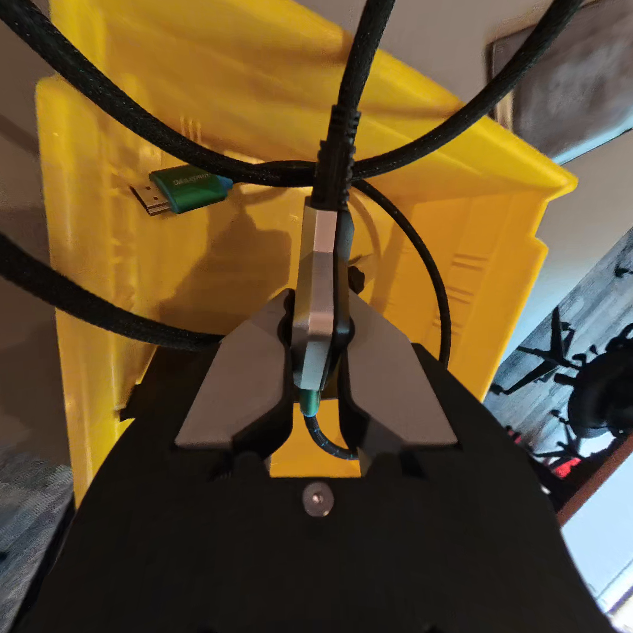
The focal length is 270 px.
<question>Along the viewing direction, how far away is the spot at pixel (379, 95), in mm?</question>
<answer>98 millimeters</answer>
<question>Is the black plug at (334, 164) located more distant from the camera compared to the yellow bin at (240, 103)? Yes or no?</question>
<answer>No</answer>
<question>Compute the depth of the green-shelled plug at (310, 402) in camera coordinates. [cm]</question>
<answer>10.8 centimeters</answer>
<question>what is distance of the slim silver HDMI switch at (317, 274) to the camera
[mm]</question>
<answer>90 millimeters</answer>
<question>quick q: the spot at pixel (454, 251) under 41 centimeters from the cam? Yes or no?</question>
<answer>Yes</answer>
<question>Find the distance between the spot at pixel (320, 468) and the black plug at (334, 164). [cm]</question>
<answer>26.9 centimeters</answer>
